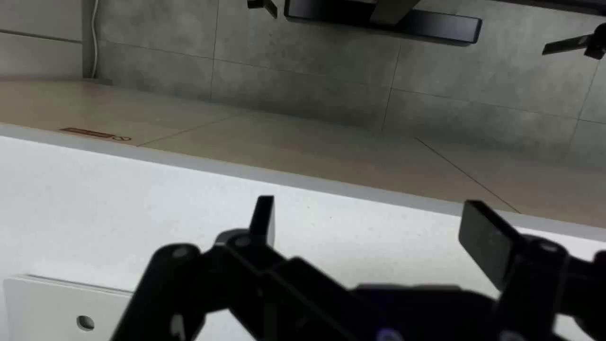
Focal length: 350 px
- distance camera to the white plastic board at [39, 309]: 39.7 centimetres
